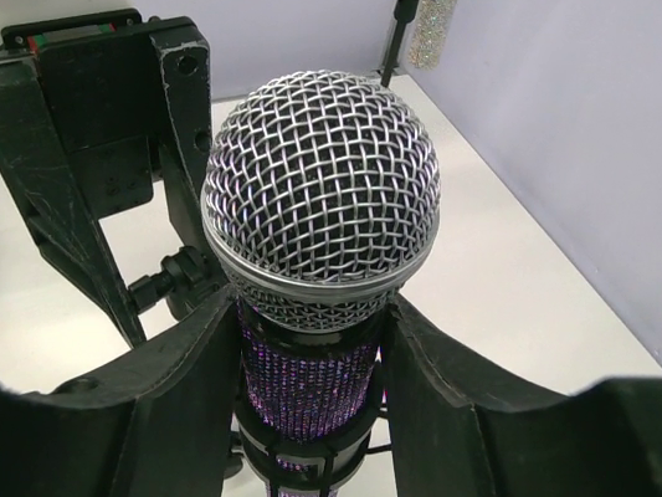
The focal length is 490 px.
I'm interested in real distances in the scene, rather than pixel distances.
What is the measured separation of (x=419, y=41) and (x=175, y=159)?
0.434m

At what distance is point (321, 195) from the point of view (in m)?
0.093

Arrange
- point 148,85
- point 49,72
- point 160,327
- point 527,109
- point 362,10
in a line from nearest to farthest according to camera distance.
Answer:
point 49,72 < point 148,85 < point 160,327 < point 527,109 < point 362,10

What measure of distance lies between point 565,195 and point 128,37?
0.641m

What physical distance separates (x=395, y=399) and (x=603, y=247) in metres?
0.631

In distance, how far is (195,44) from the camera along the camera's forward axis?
18.5 cm

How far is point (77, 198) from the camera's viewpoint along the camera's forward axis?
0.185 m

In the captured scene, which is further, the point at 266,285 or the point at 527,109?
the point at 527,109

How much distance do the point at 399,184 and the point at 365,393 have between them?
81 mm

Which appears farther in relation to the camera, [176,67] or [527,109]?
[527,109]

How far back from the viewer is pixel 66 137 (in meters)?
0.193

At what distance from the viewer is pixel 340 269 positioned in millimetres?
97

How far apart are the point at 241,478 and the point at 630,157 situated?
1.839ft

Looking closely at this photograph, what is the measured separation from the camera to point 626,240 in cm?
61.2

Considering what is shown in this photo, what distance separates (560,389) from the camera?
1.806 ft

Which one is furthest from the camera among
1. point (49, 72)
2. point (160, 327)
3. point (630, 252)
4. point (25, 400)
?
point (630, 252)

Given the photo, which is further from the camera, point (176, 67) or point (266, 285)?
point (176, 67)

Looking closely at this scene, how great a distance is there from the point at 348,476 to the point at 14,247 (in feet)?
1.770

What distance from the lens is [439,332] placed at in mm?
107

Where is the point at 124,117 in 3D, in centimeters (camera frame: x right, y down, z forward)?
(-8.6, -5.5, 20.0)

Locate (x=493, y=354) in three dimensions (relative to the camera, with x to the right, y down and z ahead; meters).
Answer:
(0.187, 0.122, 0.565)

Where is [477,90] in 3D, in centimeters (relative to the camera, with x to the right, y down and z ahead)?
(23.4, -25.3, 77.5)

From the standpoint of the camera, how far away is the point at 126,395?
0.069 m
